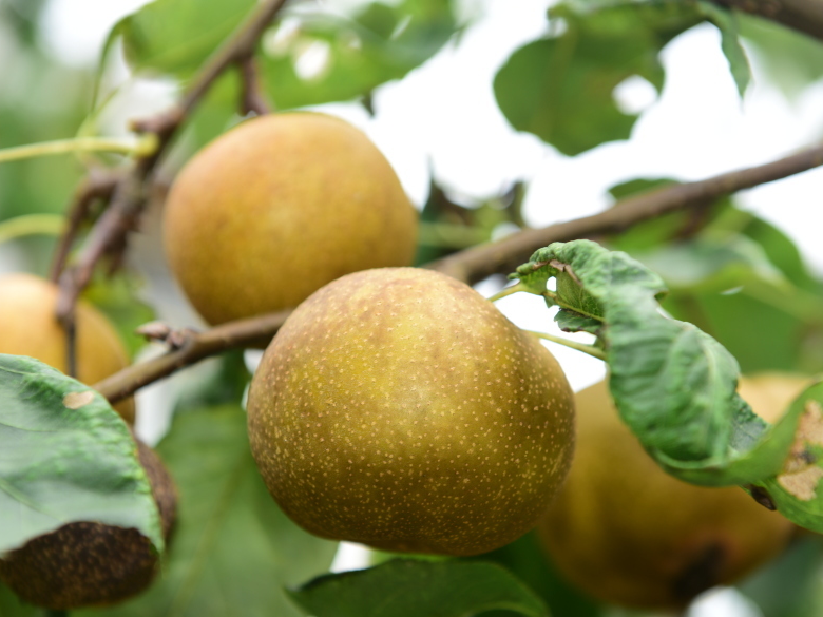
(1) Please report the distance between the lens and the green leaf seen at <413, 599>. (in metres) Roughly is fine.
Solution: About 0.35 metres.
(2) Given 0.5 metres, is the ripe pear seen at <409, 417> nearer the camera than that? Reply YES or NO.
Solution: YES.
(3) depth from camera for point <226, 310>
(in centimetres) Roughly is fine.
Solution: About 38 centimetres.
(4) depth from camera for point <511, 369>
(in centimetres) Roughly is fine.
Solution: About 30 centimetres.
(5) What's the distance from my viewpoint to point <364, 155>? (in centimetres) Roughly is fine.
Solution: About 38 centimetres.
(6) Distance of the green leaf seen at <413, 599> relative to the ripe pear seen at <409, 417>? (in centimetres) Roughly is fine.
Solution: About 8 centimetres.
